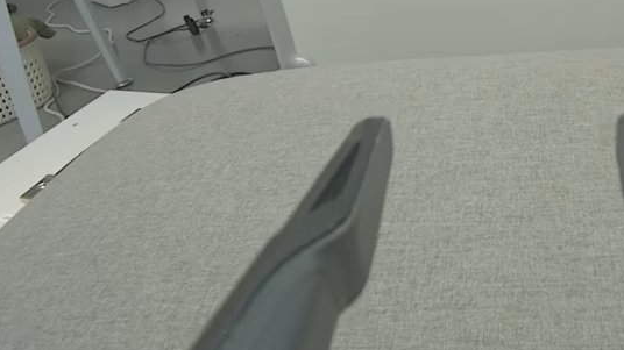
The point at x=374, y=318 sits 25.8 centimetres from the camera.
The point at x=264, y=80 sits 50.0 centimetres from the camera.
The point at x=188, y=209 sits 36.6 centimetres from the camera.
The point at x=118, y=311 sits 31.7 centimetres from the camera.
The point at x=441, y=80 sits 41.1 centimetres from the camera.
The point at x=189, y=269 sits 32.3 centimetres from the camera.
